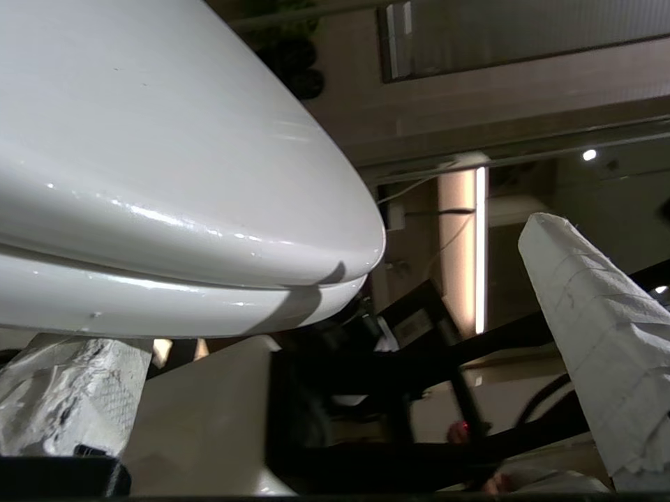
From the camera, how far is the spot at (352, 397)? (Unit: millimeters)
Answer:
About 339 mm from the camera.
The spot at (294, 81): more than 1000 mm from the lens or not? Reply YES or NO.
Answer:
YES
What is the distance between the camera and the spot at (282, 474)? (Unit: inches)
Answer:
I'd estimate 10.7 in.
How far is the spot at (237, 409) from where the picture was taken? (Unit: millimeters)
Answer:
Roughly 309 mm.
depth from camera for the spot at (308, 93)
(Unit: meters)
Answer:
Depth: 1.700 m.
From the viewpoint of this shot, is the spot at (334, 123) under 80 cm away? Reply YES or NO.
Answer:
NO
